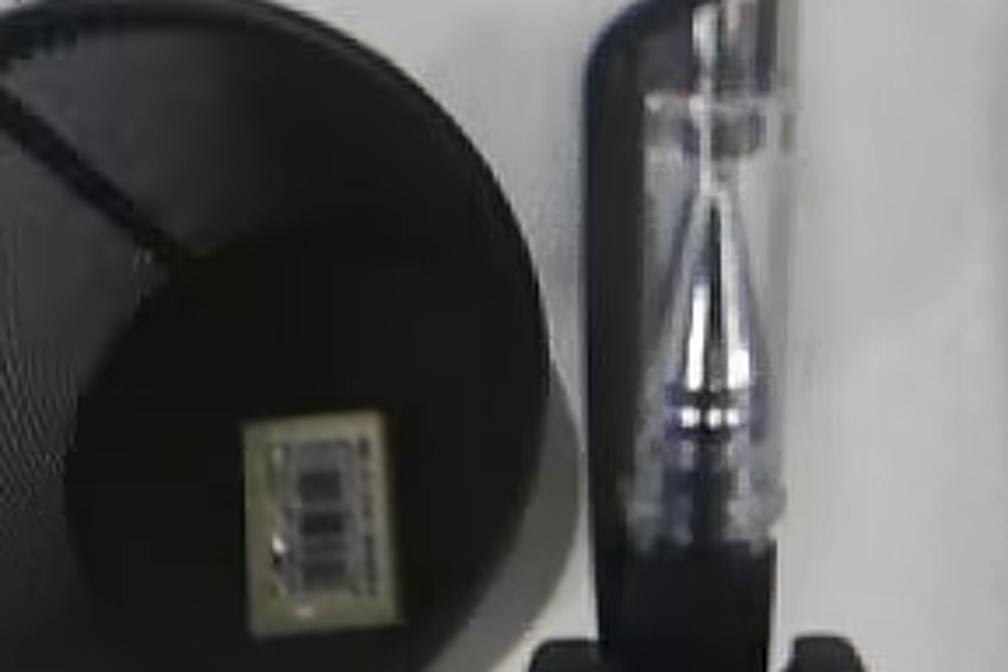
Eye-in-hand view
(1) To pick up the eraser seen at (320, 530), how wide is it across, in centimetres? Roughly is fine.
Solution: 2 centimetres
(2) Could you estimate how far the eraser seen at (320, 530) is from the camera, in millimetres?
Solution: 262 millimetres
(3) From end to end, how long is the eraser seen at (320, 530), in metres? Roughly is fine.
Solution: 0.03 metres
